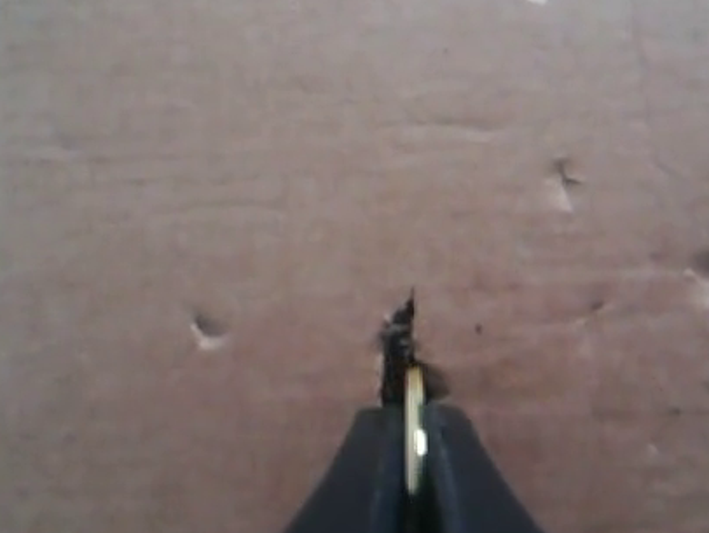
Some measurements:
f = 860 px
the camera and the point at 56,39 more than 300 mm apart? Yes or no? No
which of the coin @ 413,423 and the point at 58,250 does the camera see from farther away The point at 58,250
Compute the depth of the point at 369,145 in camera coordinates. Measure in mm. 142 mm
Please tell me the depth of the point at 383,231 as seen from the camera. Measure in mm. 139 mm
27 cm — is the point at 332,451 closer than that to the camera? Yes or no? Yes
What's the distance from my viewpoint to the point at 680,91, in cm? 13.8 cm
